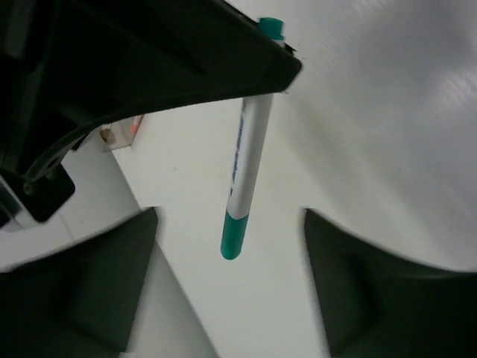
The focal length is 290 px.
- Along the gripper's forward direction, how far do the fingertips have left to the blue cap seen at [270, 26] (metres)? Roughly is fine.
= 0.03
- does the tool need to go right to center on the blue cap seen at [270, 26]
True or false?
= True.
